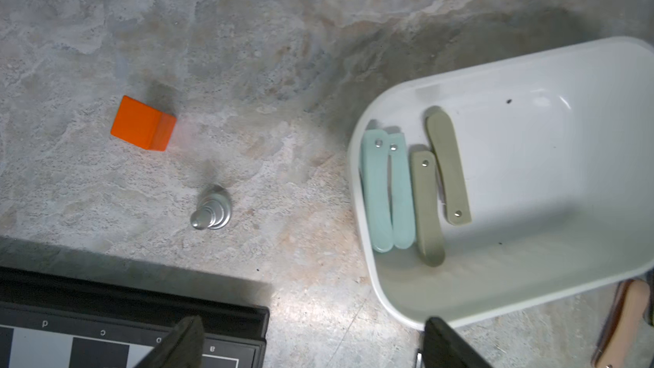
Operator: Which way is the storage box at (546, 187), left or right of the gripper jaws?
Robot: right
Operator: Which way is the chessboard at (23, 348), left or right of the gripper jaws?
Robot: left
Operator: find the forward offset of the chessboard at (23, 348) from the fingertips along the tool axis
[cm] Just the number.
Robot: 5.2
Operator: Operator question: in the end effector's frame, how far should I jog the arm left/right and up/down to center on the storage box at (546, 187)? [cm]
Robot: 22.8 to the right and 2.9 down
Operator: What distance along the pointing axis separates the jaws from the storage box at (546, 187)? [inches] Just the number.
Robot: 6.3
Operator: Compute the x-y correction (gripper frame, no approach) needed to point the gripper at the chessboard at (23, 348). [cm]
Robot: 20.2 to the left and 9.2 down
